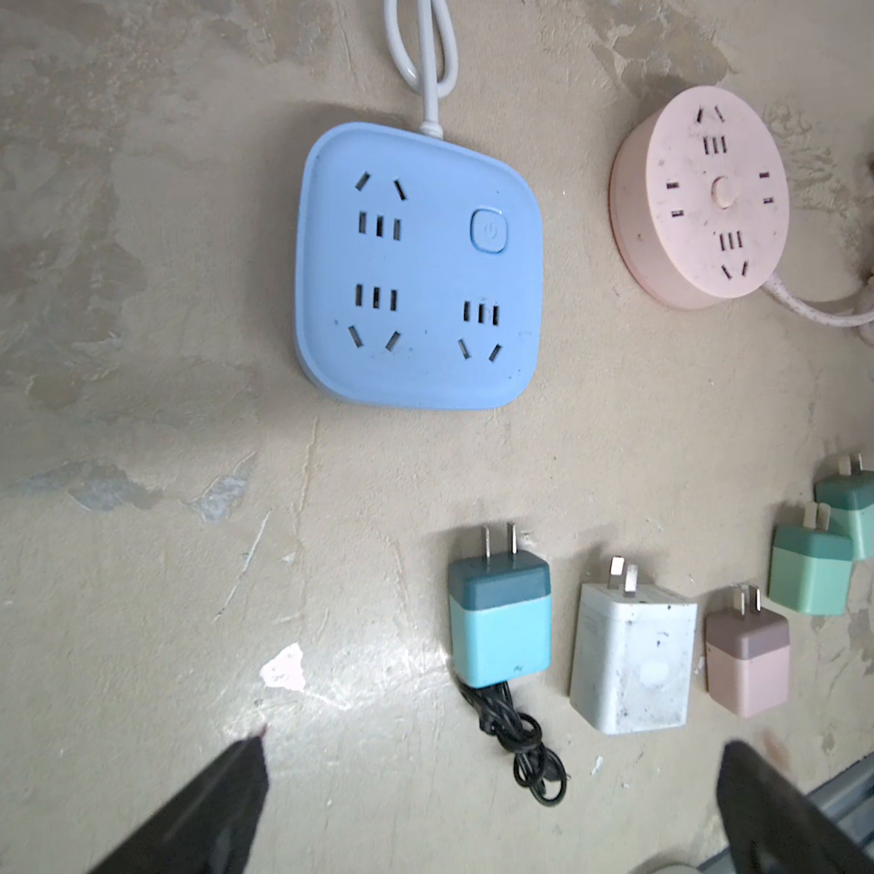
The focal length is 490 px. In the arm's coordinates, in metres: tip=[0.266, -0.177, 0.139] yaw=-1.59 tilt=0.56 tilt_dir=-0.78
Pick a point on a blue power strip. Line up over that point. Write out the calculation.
Blue power strip: at (419, 266)
Going straight down, the gripper lands at: (381, 530)
Gap right in the image ≈ 0.009 m
Gap up in the image ≈ 0.097 m
Image right, in the arm's axes = (cos(yaw), sin(yaw)) = (cos(-1.59), sin(-1.59)) = (-0.019, -1.000)
Image up, in the arm's axes = (-sin(yaw), cos(yaw)) = (1.000, -0.019)
Move = gap right × image right + gap up × image up = 0.009 × (-0.019, -1.000) + 0.097 × (1.000, -0.019) = (0.097, -0.011) m
Target = tip + move = (0.266, -0.177) + (0.097, -0.011) = (0.363, -0.188) m
Distance to move = √(0.097² + (-0.011)²) = 0.098 m
Lined up before the move (within 0.02 m)? 0.098 ≥ 0.02, so no
